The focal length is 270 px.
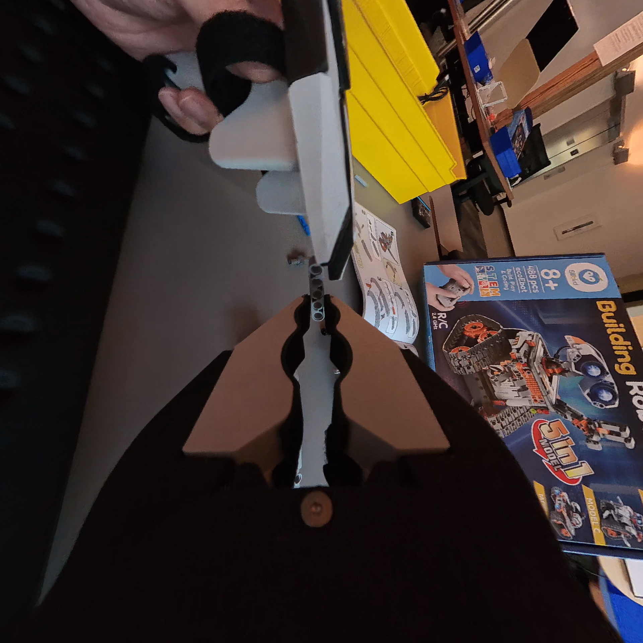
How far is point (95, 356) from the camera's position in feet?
0.421

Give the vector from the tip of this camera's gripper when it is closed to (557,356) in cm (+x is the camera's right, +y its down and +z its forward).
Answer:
(27.3, 5.3, 15.8)

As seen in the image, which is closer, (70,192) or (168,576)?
(168,576)

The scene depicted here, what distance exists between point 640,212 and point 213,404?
7.441 m

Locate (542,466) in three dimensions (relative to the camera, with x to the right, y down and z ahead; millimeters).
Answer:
(226, 148, 275)

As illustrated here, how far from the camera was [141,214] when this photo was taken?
0.165 metres

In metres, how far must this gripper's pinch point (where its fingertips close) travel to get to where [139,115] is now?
0.156

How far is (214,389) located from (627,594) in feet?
1.830

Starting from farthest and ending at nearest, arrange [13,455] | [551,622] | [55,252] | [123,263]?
[123,263] → [55,252] → [13,455] → [551,622]

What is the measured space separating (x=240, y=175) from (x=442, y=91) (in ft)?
1.498

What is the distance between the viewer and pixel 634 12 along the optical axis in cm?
373.8

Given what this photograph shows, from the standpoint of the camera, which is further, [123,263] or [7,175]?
[123,263]

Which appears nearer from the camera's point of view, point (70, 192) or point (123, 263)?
point (70, 192)

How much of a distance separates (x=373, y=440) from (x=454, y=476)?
1.9cm

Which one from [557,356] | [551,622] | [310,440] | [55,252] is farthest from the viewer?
[557,356]

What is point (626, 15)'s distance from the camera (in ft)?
12.450

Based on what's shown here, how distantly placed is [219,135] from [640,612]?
2055 mm

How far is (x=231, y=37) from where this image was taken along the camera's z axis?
4.07 inches

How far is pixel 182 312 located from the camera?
168 mm

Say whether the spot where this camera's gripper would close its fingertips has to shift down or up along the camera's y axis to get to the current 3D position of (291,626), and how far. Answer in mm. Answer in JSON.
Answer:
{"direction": "down", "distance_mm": 56}

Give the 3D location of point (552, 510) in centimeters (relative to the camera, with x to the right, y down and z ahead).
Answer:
(22.4, 18.3, 26.2)

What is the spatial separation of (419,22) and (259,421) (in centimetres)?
390.0

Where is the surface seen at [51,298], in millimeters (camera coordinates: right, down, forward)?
(-113, -10, 112)

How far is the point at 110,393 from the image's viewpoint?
0.135 m

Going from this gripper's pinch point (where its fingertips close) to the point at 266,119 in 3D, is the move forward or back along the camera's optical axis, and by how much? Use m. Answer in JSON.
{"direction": "back", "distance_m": 0.041}

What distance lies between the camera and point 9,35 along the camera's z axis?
12.3 cm

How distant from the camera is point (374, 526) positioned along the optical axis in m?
0.048
